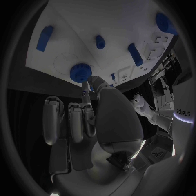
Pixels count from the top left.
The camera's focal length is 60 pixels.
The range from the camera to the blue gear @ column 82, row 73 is 12.3cm.
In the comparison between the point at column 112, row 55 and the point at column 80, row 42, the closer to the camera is the point at column 80, row 42.
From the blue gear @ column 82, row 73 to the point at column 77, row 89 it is 14.5cm.
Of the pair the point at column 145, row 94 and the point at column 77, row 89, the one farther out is the point at column 145, row 94.
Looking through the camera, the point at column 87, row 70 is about 13.1cm away.
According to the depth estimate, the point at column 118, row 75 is 21.7cm from the camera.
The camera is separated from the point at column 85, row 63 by 12.4cm.
